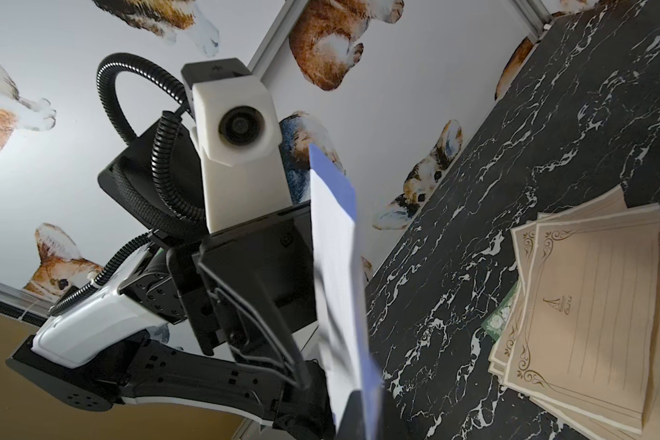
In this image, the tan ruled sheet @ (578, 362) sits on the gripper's right.
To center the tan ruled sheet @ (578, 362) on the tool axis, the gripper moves 189 millimeters right and 160 millimeters down.
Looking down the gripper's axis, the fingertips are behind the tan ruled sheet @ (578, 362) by 157 millimeters.
